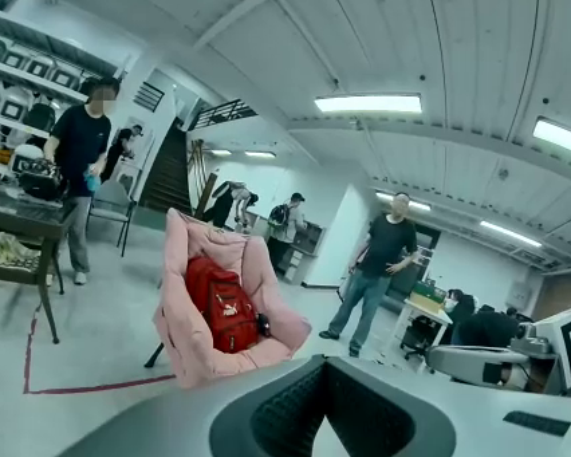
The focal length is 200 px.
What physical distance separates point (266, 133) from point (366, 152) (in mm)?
2452

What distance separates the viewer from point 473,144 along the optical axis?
5.558ft

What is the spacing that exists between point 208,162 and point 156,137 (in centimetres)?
235.8

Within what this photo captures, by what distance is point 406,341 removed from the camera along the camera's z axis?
2.427 m

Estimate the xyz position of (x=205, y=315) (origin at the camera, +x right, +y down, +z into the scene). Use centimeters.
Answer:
(-34.7, 35.6, 79.6)

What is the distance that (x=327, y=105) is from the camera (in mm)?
2192

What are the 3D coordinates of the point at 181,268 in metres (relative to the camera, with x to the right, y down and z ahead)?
(-0.472, 0.168, 0.876)

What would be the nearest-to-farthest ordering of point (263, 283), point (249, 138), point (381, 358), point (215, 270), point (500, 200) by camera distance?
point (215, 270)
point (263, 283)
point (381, 358)
point (500, 200)
point (249, 138)

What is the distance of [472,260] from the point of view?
142.34 inches

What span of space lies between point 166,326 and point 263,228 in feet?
13.630

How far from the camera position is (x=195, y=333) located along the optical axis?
21.77 inches

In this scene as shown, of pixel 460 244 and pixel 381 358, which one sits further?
pixel 460 244

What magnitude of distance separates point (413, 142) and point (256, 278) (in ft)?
9.596

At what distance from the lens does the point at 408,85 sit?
1734 millimetres

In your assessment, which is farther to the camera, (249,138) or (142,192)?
(249,138)

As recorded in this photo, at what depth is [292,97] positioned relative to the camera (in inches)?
117.77

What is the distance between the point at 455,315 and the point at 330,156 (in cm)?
400.0

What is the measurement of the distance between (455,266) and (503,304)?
63.38 inches

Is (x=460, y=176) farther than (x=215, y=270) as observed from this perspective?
Yes

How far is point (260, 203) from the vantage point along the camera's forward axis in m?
5.333

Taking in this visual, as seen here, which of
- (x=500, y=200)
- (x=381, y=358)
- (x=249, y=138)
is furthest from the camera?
(x=249, y=138)

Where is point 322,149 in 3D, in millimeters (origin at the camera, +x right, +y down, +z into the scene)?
(768, -1758, 4360)

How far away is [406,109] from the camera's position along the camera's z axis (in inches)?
64.02
